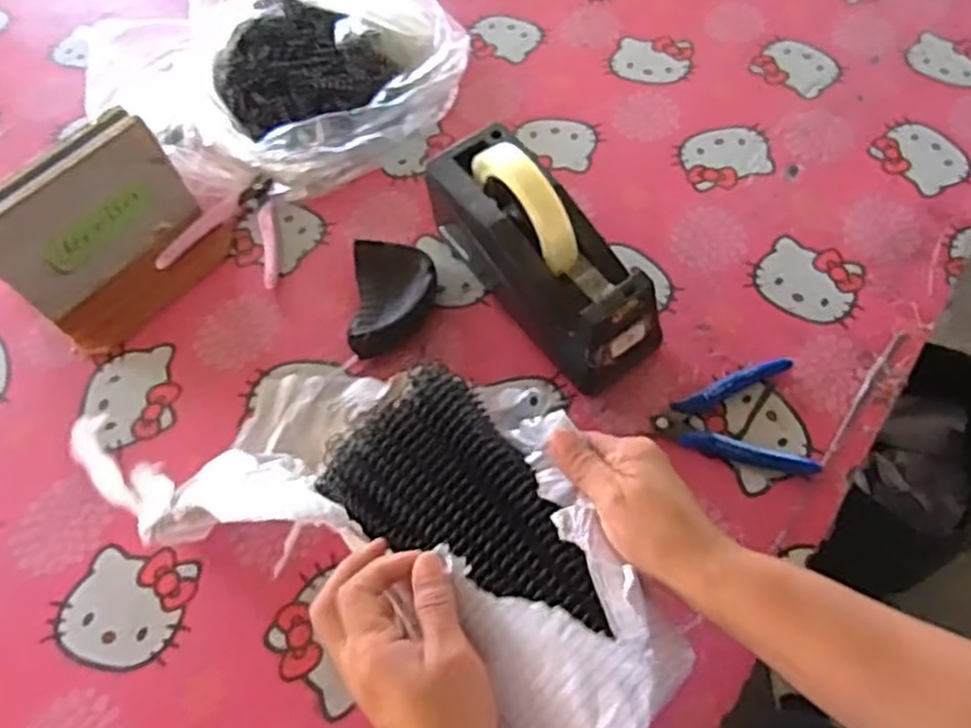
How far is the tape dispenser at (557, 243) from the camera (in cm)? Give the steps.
Edge pixels: (444, 151), (639, 364)
True span: about 21.6 cm
Apparent span = sqrt((639 - 444)^2 + (364 - 151)^2) = 289 px
Focal length: about 780 px
Distance = focal length * true span / apparent span = 780 * 21.6 / 289 = 58.3 cm
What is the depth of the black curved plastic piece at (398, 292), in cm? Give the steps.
Edge pixels: (374, 240), (374, 358)
True span: about 9.4 cm
Apparent span = 358 - 240 = 118 px
Distance = focal length * true span / apparent span = 780 * 9.4 / 118 = 62.1 cm
